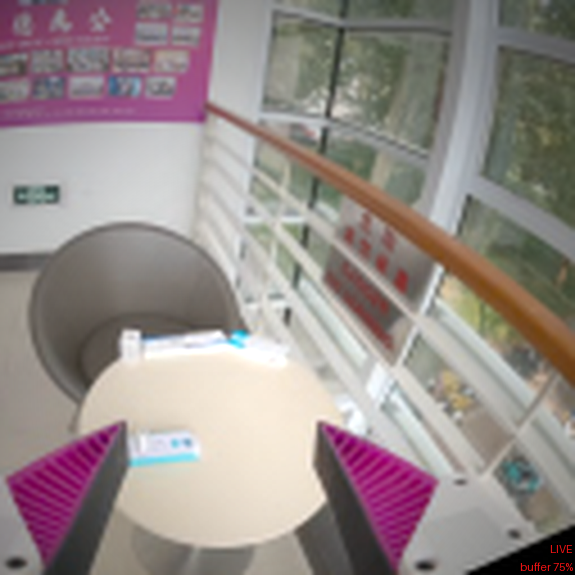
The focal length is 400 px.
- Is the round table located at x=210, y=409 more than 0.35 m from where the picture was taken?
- yes
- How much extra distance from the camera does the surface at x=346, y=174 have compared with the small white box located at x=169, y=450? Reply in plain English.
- Around 0.39 m, I think.
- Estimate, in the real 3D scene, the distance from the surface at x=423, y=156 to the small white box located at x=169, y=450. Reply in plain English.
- My estimate is 2.01 m.
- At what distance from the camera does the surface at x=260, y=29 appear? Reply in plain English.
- Looks like 2.24 m.
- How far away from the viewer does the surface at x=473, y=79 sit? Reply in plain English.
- About 1.47 m.
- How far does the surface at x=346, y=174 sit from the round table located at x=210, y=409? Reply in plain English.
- roughly 0.73 m
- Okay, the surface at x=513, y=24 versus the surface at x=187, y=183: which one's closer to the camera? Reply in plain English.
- The closer one is the surface at x=513, y=24.
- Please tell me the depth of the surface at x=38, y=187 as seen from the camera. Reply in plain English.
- Its depth is about 2.18 m.
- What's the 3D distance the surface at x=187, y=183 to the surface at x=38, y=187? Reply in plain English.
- About 1.04 m.
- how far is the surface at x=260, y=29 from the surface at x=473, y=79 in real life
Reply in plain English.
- 1.49 m
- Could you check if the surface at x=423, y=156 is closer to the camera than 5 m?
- yes
